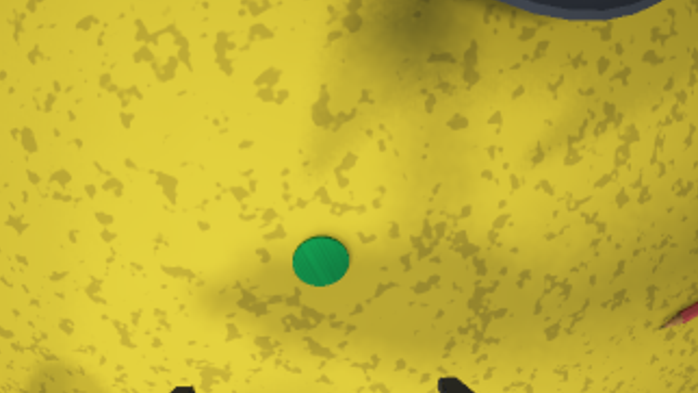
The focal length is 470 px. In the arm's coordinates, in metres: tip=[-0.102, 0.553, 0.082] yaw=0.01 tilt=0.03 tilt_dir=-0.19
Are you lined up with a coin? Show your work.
Coin: at (319, 261)
Where the gripper would land: (308, 274)
Error right in the image: about 0.005 m
Error up in the image: about 0.006 m
Image right, in the arm's axes = (cos(yaw), sin(yaw)) = (cos(0.01), sin(0.01)) = (1.000, 0.010)
Image up, in the arm's axes = (-sin(yaw), cos(yaw)) = (-0.010, 1.000)
Move = error right * image right + error up * image up = 0.005 * (1.000, 0.010) + 0.006 * (-0.010, 1.000) = (0.005, 0.006) m
Goal = tip + move = (-0.102, 0.553) + (0.005, 0.006) = (-0.097, 0.559) m
Length of the move = sqrt(0.005^2 + 0.006^2) = 0.008 m
Lined up (within 0.02 m)? 0.008 < 0.02, so yes
